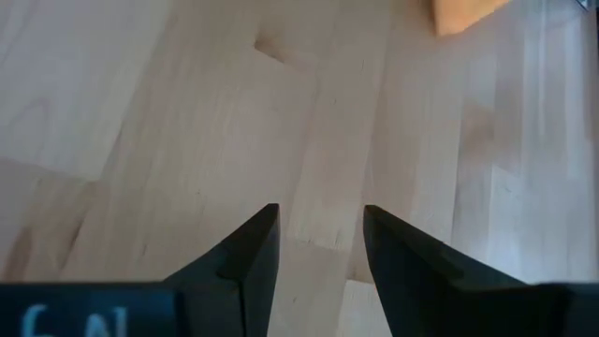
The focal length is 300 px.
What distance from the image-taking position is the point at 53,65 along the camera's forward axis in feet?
0.44

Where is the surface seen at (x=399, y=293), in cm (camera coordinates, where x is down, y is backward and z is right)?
(3.6, -8.8, 2.9)

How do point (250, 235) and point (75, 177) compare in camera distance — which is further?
point (75, 177)

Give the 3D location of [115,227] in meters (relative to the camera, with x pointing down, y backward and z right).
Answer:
(0.026, -0.136, -0.082)

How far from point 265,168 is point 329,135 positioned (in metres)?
0.05

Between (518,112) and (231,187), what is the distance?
0.31 m

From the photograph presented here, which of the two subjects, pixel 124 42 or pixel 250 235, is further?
pixel 124 42

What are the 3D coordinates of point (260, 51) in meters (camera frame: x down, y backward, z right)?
(-0.070, -0.181, -0.023)

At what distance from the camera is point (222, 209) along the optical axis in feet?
0.52

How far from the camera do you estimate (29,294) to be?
36mm

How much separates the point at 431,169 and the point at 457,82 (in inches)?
3.51

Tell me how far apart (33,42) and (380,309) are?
232mm

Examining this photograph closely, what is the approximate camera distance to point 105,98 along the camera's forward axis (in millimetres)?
140

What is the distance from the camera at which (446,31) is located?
10.51 inches

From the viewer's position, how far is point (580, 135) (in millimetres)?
369

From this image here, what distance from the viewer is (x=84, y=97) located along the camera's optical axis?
13.7 centimetres

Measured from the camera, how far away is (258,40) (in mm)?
181

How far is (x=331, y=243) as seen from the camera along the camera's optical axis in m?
0.19

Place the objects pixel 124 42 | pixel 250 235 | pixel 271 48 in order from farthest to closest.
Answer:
pixel 271 48 → pixel 124 42 → pixel 250 235

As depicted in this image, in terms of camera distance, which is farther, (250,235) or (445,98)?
(445,98)

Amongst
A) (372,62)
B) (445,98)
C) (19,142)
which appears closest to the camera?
(19,142)

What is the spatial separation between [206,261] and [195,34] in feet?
0.46

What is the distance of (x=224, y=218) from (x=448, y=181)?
0.598ft
